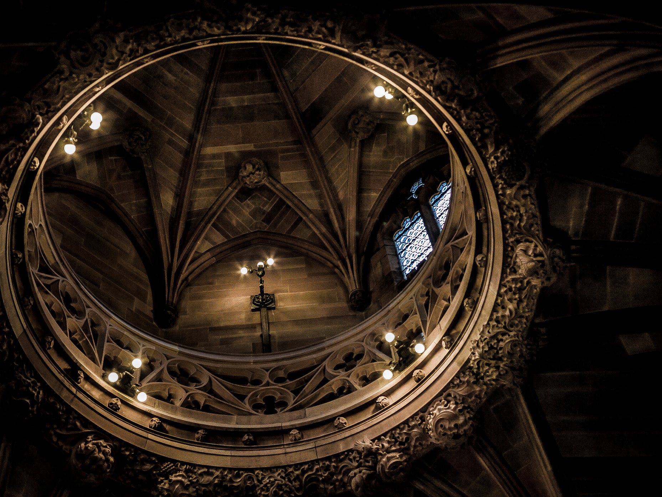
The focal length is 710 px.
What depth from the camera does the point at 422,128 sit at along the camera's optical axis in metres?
15.9

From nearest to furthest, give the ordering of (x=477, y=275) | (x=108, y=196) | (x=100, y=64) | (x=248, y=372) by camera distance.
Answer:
(x=100, y=64), (x=477, y=275), (x=248, y=372), (x=108, y=196)

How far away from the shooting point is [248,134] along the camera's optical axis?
17.2 metres

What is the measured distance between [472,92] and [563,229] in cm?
289

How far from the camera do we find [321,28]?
31.7ft

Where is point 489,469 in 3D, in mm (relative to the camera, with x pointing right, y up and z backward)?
(2482, -3444, -11138)

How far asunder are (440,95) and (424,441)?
5.15m

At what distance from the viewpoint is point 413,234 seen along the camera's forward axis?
15.6m

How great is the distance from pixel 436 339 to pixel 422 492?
2409mm

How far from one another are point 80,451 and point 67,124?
4.74 meters

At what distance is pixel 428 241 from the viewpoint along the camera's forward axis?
592 inches

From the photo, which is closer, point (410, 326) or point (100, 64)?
point (100, 64)

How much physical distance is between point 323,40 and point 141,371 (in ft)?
22.0

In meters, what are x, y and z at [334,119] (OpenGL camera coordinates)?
(0.09, 3.02, -16.69)

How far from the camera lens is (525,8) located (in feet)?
30.0

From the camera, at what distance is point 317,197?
17.4 metres

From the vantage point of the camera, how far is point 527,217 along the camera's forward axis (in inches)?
416

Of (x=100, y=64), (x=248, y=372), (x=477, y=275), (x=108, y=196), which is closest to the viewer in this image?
(x=100, y=64)

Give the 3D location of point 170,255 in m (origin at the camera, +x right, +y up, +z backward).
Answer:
(-3.75, -0.16, -16.56)

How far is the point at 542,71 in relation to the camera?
10.0 metres

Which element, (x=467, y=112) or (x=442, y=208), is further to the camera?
(x=442, y=208)

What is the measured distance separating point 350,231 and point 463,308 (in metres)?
5.58

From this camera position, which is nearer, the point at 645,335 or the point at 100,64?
the point at 100,64
